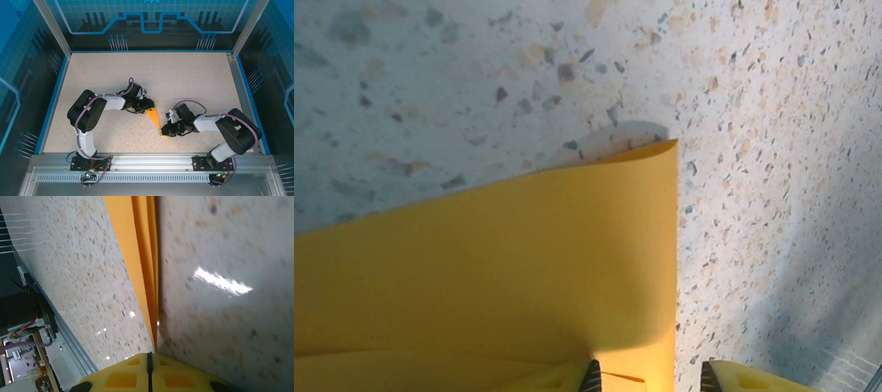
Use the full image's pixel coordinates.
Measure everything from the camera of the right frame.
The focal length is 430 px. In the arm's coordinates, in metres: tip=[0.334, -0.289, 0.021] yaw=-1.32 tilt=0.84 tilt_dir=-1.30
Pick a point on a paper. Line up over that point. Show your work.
Paper: at (513, 267)
Spot straight below the gripper: (624, 362)
Offset right in the picture ≈ -0.022 m
Offset up in the picture ≈ 0.035 m
Picture right, in the arm's axes = (cos(yaw), sin(yaw)) = (cos(-1.32), sin(-1.32)) = (0.248, -0.969)
Picture up, in the arm's axes = (-sin(yaw), cos(yaw)) = (0.969, 0.248)
Move = offset right × picture right + offset up × picture up = -0.022 × (0.248, -0.969) + 0.035 × (0.969, 0.248) = (0.028, 0.030) m
New position = tip + move = (0.334, -0.289) + (0.028, 0.030) = (0.362, -0.259) m
Distance to move = √(0.028² + 0.030²) = 0.041 m
Already lined up (within 0.02 m)? 0.041 ≥ 0.02, so no
